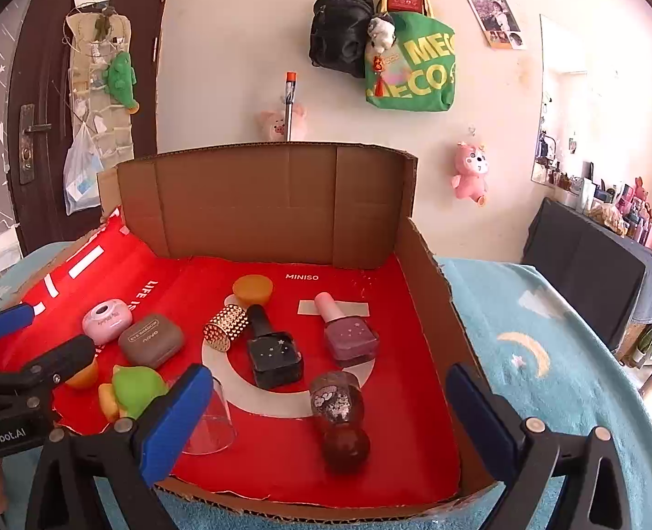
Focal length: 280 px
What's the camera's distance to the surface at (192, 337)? 208 millimetres
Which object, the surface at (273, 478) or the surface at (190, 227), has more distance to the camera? The surface at (190, 227)
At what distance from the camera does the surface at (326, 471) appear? 122 millimetres
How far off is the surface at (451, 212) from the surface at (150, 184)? 1127 millimetres
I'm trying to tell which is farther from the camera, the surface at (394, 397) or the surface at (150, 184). The surface at (150, 184)
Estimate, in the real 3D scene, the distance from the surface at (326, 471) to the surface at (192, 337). 149 millimetres
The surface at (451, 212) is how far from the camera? 1118 millimetres
